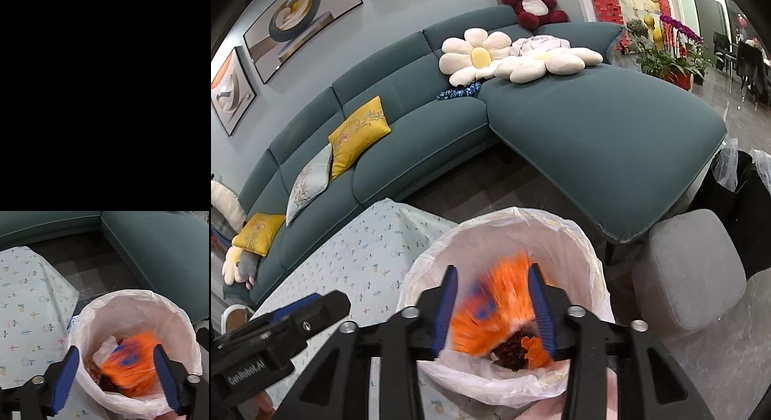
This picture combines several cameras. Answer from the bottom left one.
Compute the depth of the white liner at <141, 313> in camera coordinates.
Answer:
38 cm
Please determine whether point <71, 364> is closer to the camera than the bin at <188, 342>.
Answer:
yes
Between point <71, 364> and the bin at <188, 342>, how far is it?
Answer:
29 cm
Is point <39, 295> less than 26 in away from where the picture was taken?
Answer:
yes
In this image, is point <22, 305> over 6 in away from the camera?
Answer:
yes
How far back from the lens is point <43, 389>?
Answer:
8 cm
